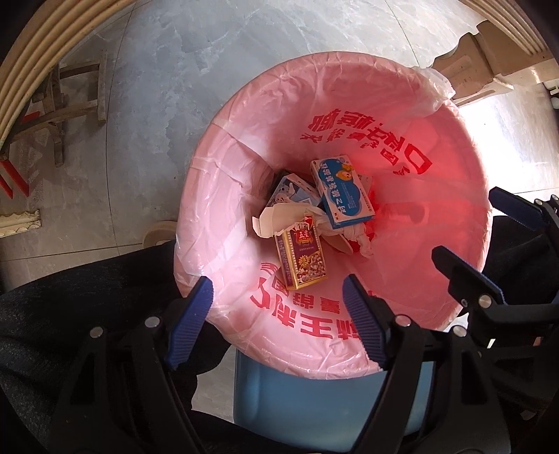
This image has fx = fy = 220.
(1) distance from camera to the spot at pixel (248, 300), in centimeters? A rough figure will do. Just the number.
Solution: 17
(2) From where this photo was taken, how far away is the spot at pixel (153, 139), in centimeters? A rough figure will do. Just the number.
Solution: 37
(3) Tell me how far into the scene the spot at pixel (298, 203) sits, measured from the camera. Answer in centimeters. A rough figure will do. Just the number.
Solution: 28
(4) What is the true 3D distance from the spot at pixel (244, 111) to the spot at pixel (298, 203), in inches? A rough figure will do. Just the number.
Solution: 7
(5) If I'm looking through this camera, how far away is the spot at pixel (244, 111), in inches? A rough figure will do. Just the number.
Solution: 5
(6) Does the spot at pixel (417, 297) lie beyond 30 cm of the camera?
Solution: No.
